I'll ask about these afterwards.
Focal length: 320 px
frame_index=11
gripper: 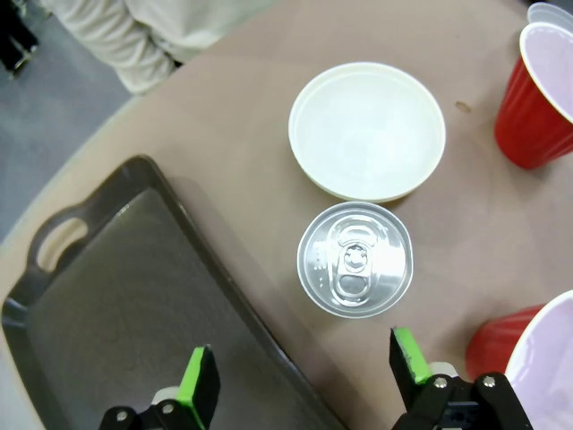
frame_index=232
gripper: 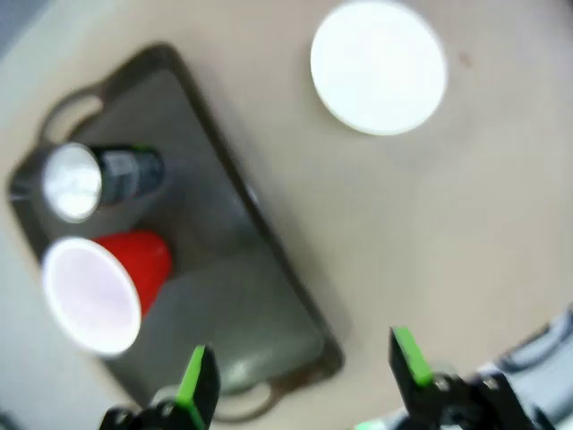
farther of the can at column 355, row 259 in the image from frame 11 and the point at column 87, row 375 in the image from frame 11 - the point at column 87, row 375 in the image from frame 11
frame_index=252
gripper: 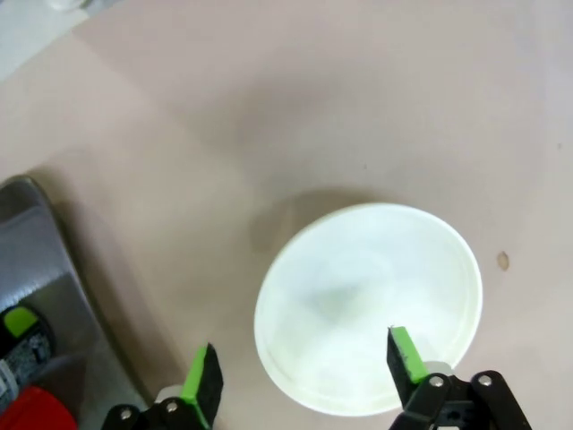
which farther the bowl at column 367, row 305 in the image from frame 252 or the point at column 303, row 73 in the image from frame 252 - the bowl at column 367, row 305 in the image from frame 252
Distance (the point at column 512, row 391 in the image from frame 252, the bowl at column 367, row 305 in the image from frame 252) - 19.3 centimeters
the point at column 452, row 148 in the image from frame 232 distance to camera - 28.9 centimeters
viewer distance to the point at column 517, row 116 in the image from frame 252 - 16.7 centimeters
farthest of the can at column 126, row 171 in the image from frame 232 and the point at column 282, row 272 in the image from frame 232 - the point at column 282, row 272 in the image from frame 232
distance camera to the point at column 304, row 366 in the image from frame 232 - 34.6 centimeters
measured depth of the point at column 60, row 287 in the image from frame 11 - 28.1 centimeters
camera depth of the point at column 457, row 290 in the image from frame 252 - 13.7 centimeters
